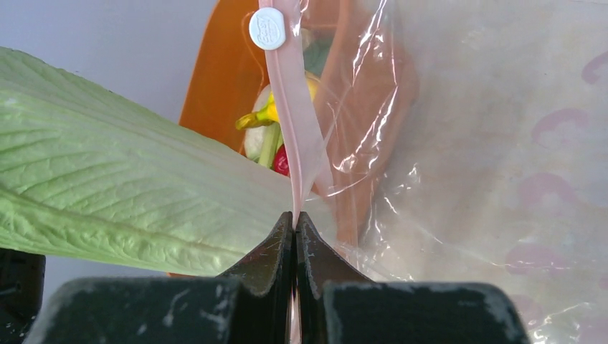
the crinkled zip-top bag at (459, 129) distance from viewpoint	33 cm
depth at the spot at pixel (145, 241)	14 cm
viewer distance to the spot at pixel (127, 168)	13 cm
